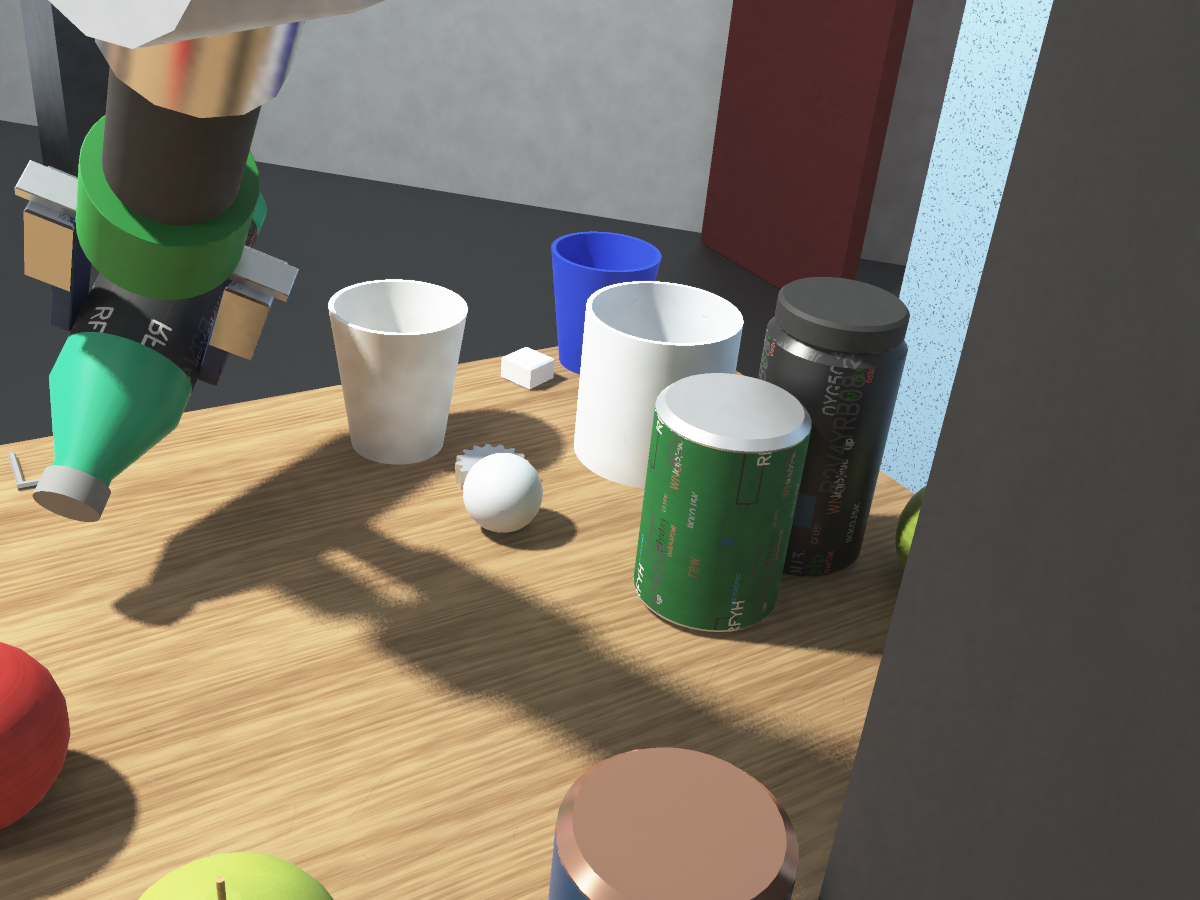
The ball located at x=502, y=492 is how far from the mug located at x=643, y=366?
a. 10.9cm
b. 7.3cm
a. 10.9cm
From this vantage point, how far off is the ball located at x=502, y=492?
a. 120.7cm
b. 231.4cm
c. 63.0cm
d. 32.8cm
c. 63.0cm
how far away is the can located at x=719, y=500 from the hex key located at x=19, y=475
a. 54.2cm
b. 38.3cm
b. 38.3cm
